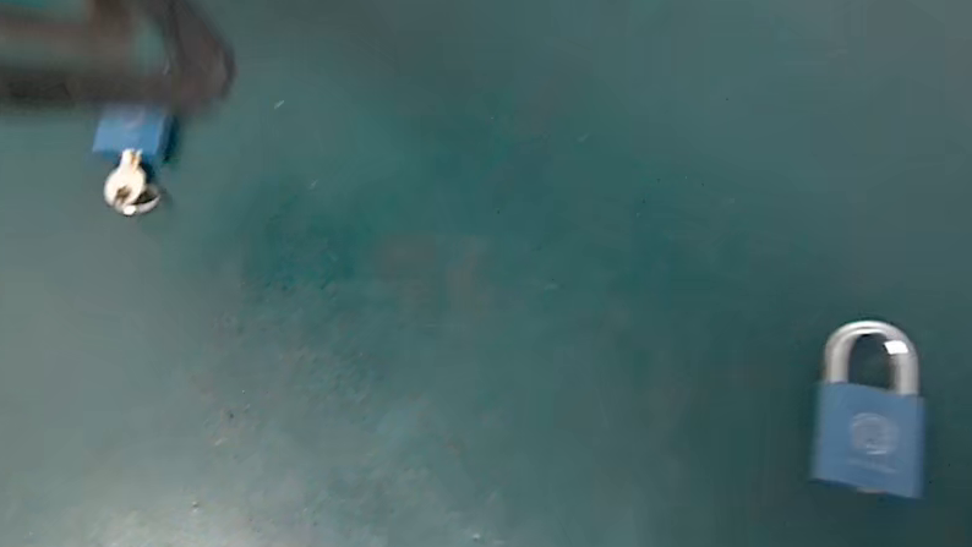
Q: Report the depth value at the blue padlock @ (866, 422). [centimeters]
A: 21.3
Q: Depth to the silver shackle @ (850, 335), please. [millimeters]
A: 227
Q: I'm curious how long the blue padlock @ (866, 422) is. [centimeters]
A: 4.5
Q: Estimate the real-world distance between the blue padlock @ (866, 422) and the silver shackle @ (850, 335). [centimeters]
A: 2.4
